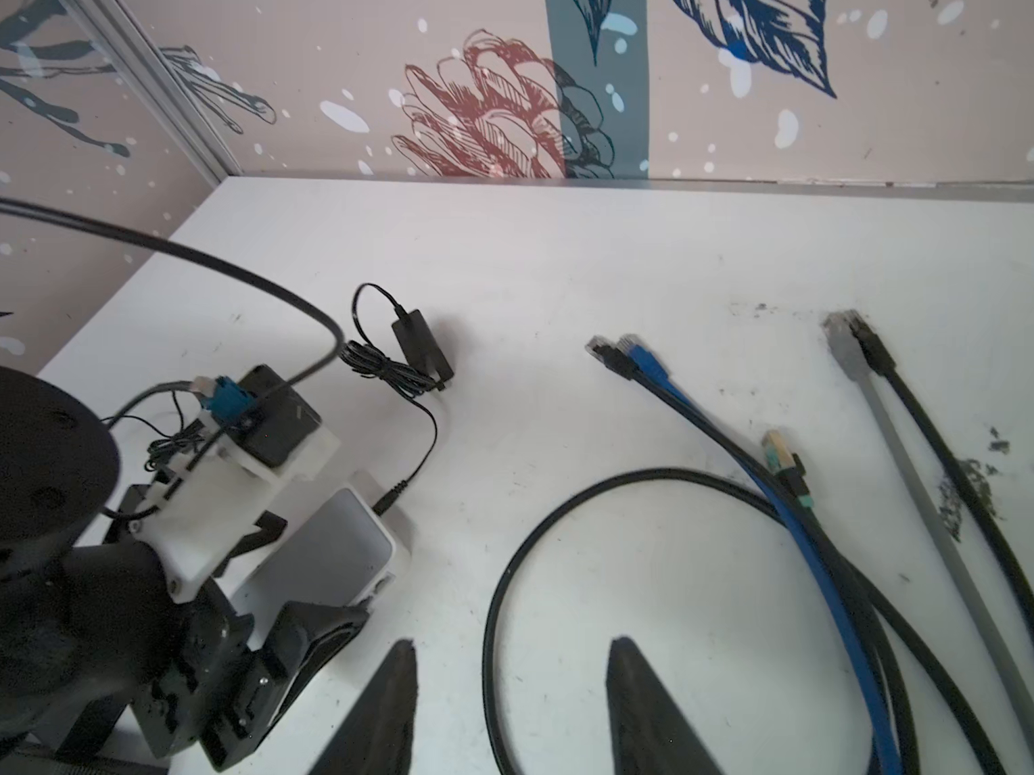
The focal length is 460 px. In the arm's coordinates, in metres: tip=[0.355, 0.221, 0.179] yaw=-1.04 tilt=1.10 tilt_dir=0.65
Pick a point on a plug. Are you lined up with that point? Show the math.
Plug: pixel (387, 498)
Spot straight below the gripper: (583, 708)
Gap right in the picture ≈ -0.122 m
Gap up in the picture ≈ 0.116 m
Picture right, in the arm's axes = (cos(yaw), sin(yaw)) = (cos(-1.04), sin(-1.04)) = (0.506, -0.862)
Picture up, in the arm's axes = (-sin(yaw), cos(yaw)) = (0.862, 0.506)
Move = gap right × picture right + gap up × picture up = -0.122 × (0.506, -0.862) + 0.116 × (0.862, 0.506) = (0.038, 0.164) m
Target = tip + move = (0.355, 0.221) + (0.038, 0.164) = (0.393, 0.385) m
Length of the move = √(0.038² + 0.164²) = 0.168 m
Lined up (within 0.02 m)? 0.168 ≥ 0.02, so no
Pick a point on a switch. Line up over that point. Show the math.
Switch: pixel (330, 556)
Spot straight below the gripper: (583, 708)
Gap right in the picture ≈ -0.147 m
Gap up in the picture ≈ 0.076 m
Picture right, in the arm's axes = (cos(yaw), sin(yaw)) = (cos(-1.04), sin(-1.04)) = (0.506, -0.862)
Picture up, in the arm's axes = (-sin(yaw), cos(yaw)) = (0.862, 0.506)
Move = gap right × picture right + gap up × picture up = -0.147 × (0.506, -0.862) + 0.076 × (0.862, 0.506) = (-0.009, 0.165) m
Target = tip + move = (0.355, 0.221) + (-0.009, 0.165) = (0.346, 0.386) m
Length of the move = √((-0.009)² + 0.165²) = 0.165 m
Already lined up (within 0.02 m)? 0.165 ≥ 0.02, so no
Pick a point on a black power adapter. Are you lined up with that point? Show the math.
Black power adapter: pixel (421, 343)
Spot straight below the gripper: (583, 708)
Gap right in the picture ≈ -0.095 m
Gap up in the picture ≈ 0.213 m
Picture right, in the arm's axes = (cos(yaw), sin(yaw)) = (cos(-1.04), sin(-1.04)) = (0.506, -0.862)
Picture up, in the arm's axes = (-sin(yaw), cos(yaw)) = (0.862, 0.506)
Move = gap right × picture right + gap up × picture up = -0.095 × (0.506, -0.862) + 0.213 × (0.862, 0.506) = (0.136, 0.190) m
Target = tip + move = (0.355, 0.221) + (0.136, 0.190) = (0.491, 0.411) m
Length of the move = √(0.136² + 0.190²) = 0.234 m
Lined up (within 0.02 m)? 0.234 ≥ 0.02, so no
